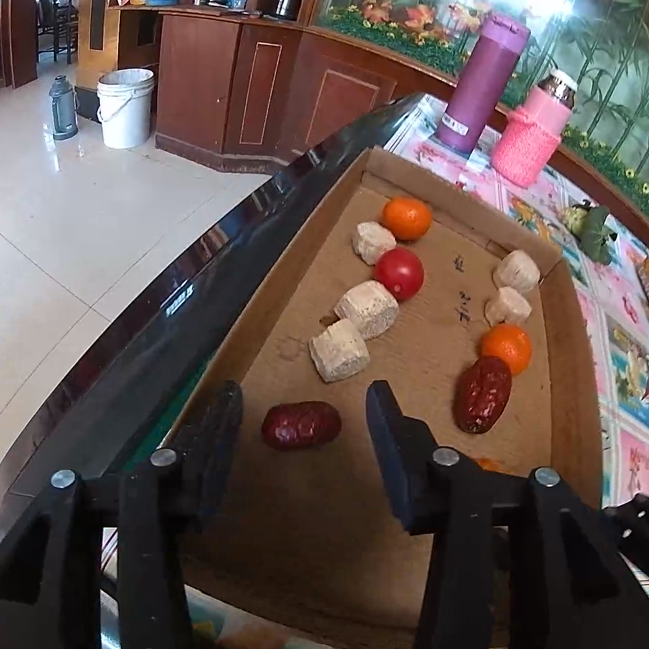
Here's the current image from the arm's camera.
Question: Thinking about the actual objects, which is larger, the white bucket at (124, 92) or the red date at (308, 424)?
A: the white bucket
B: the red date
Answer: A

Question: The cardboard tray at (305, 545) is the goal; which way does the white bucket at (124, 92) move relative to the camera: farther or closer?
A: closer
B: farther
Answer: A

Question: Across the image, toward the white bucket at (124, 92), which way does the cardboard tray at (305, 545) need to go? Left or right?
A: right
B: left
Answer: B

Question: Does the red date appear to the left or to the right of the white bucket at (124, 92) in the frame?
A: left
B: right
Answer: B

